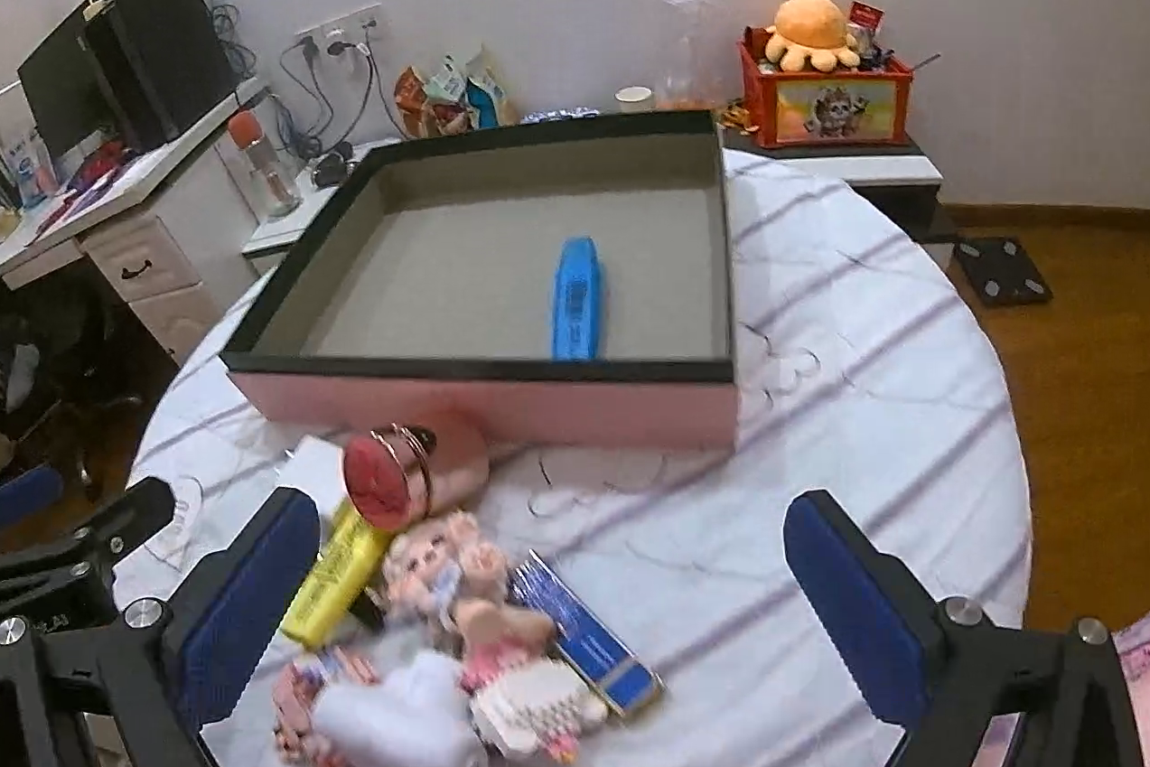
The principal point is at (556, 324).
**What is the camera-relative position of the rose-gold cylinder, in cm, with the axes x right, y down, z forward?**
-5.7, 5.5, 21.4

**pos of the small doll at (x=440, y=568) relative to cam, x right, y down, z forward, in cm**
-4.2, 9.0, 20.1

